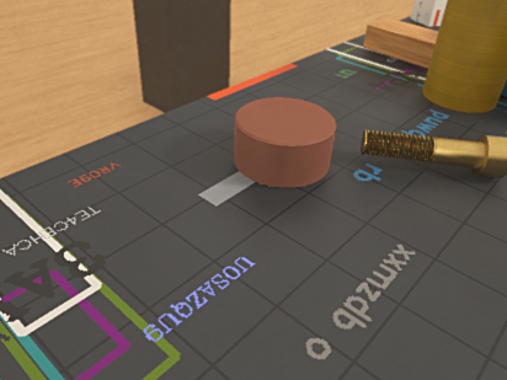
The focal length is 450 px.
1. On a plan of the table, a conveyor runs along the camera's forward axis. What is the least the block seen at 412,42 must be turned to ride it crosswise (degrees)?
Roughly 45°
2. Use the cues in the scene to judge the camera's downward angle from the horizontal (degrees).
Roughly 36°
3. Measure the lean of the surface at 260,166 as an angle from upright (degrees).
Roughly 0°
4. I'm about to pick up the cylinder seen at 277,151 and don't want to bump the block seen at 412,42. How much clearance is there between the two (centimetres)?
Roughly 18.9cm
